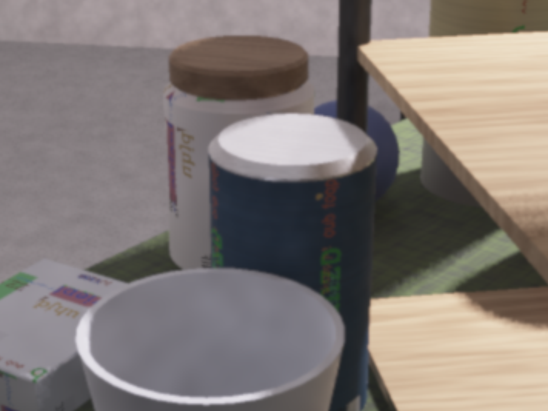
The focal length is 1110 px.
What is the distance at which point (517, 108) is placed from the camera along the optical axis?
416 millimetres

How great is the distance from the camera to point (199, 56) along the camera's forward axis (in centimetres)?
56.0

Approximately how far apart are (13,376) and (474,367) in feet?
0.664

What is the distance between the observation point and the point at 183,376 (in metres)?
0.427

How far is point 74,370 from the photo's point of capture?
46.9 centimetres

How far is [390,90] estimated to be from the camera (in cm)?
44.7

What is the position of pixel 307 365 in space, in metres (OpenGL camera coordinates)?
(0.012, -0.058, -0.407)

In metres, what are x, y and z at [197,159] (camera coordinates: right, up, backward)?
(-0.038, 0.023, -0.554)

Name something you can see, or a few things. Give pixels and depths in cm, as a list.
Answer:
- box (14, 347): 47.2 cm

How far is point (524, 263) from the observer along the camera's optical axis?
609 millimetres

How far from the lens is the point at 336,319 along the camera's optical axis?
387 mm

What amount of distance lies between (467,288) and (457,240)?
0.058 meters

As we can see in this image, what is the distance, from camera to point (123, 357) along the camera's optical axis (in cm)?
40.7
